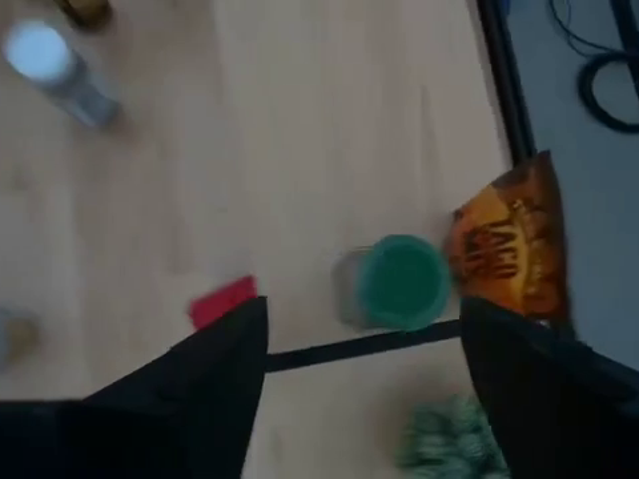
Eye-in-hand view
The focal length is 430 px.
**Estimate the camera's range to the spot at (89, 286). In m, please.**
0.426m.

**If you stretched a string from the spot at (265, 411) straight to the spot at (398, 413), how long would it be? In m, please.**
0.133m.

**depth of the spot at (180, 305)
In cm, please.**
43.0cm.

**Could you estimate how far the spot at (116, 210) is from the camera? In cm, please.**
43.8cm.

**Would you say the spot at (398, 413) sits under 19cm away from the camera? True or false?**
False.

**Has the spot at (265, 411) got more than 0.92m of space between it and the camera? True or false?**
False.

